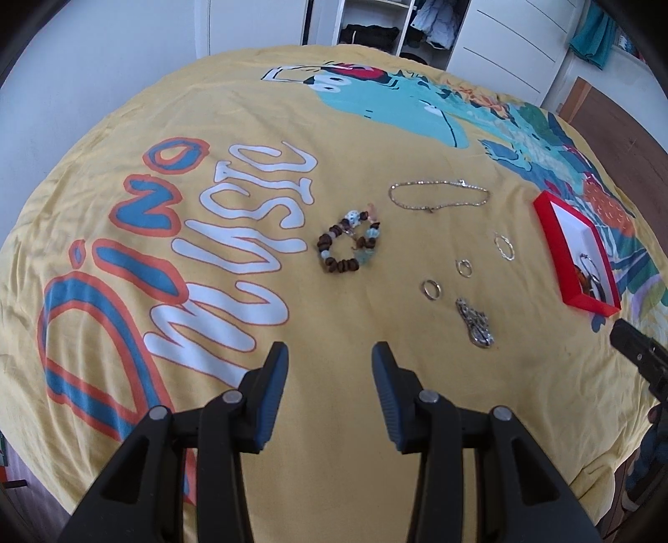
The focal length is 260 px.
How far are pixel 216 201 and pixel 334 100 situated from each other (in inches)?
13.25

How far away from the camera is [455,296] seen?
0.227m

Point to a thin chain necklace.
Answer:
(439, 193)

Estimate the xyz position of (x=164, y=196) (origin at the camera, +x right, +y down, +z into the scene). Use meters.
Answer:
(-0.180, -0.092, 0.225)

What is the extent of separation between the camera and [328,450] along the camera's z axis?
5.62 inches

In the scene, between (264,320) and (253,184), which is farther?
(253,184)

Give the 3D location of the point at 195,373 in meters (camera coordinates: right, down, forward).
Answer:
(-0.092, 0.062, 0.149)

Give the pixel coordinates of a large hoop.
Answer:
[504, 247]

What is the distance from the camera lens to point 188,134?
0.291m

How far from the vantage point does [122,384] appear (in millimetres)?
131

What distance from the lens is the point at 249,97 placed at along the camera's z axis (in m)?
0.365

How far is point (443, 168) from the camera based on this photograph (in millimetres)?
328

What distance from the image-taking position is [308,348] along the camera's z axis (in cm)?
17.6

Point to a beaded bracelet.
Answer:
(349, 247)

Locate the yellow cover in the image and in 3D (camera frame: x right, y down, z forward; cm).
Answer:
[334,138], at (0.5, -20.3, 32.4)

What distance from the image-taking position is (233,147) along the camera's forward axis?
28.0 centimetres

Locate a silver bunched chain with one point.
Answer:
(476, 323)

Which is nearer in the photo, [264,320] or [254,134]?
[264,320]

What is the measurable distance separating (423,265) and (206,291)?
0.196 m

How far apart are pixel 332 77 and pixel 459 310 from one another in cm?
60.4

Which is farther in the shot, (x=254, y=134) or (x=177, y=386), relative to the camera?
(x=254, y=134)

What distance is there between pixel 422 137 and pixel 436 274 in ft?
0.910
